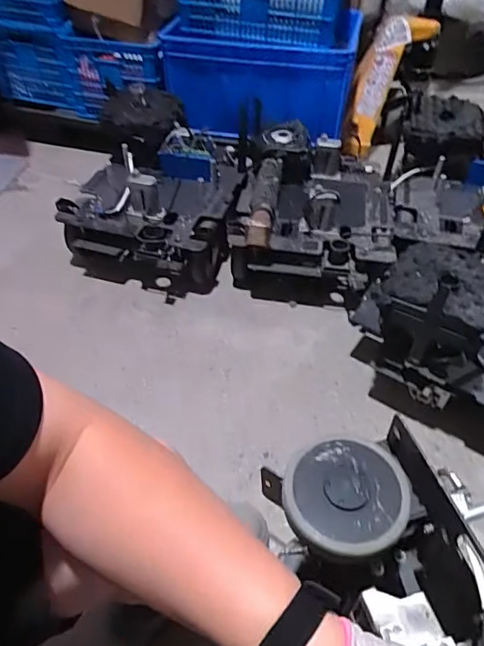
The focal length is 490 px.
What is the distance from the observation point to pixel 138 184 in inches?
47.95

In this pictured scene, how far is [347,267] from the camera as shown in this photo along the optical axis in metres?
1.250

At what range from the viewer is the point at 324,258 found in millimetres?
1236

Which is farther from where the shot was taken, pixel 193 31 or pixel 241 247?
pixel 193 31

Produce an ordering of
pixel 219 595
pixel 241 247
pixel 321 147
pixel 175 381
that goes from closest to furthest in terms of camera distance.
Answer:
pixel 219 595 < pixel 175 381 < pixel 241 247 < pixel 321 147

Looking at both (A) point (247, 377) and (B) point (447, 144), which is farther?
(B) point (447, 144)

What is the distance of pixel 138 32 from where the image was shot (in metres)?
1.355

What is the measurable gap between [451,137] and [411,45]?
27.05 inches

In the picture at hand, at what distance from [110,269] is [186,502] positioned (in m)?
1.093

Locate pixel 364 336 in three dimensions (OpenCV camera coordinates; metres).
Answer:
(0.316, 0.035, 1.251)

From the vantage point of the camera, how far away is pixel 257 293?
133.3 centimetres

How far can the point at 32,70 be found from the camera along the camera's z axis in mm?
1526

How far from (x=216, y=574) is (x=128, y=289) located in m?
1.073

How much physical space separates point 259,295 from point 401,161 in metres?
0.675

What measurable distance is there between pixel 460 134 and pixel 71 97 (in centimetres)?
120.3

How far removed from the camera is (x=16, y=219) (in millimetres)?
1514

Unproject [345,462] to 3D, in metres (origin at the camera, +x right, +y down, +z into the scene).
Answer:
(0.125, 0.168, 0.588)

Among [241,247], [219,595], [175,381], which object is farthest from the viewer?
[241,247]

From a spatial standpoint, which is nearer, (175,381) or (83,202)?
(175,381)

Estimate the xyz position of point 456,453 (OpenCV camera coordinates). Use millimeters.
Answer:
(454, 275, 1031)

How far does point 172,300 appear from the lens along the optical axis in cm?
130.6

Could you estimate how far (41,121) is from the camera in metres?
1.649

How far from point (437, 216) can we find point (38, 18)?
1.252 metres
